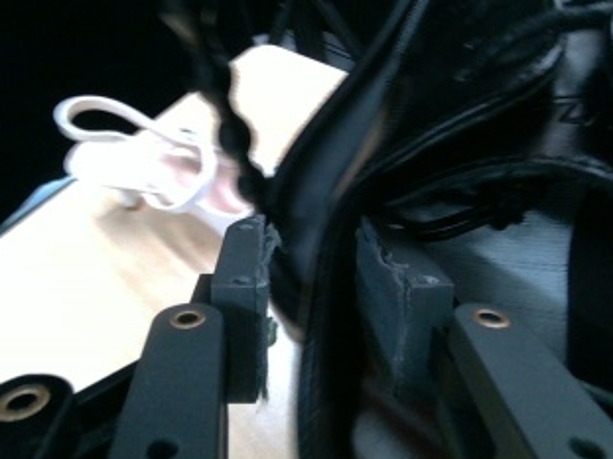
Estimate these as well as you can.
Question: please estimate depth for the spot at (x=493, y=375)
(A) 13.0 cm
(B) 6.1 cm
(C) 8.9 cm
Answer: B

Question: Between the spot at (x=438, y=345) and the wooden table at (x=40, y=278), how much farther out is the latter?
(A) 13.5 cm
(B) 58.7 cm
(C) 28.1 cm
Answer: C

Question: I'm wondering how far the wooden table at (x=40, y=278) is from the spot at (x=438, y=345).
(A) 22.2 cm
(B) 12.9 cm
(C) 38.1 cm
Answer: C

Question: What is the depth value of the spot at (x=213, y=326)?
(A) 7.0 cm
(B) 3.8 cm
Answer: A

